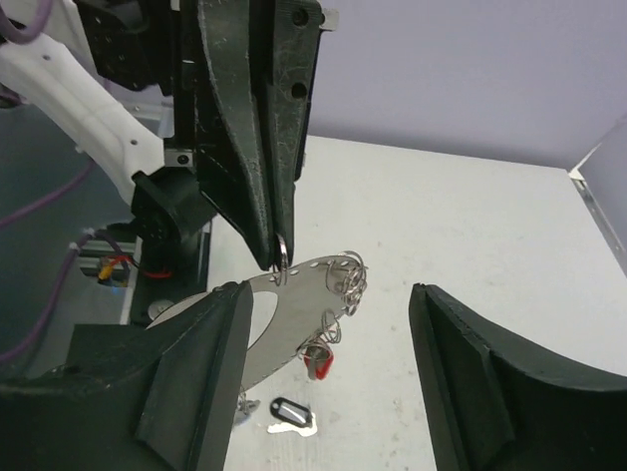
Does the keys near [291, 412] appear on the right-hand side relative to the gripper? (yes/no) no
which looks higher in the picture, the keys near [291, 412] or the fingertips the fingertips
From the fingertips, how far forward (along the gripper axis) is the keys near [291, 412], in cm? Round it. 8 cm
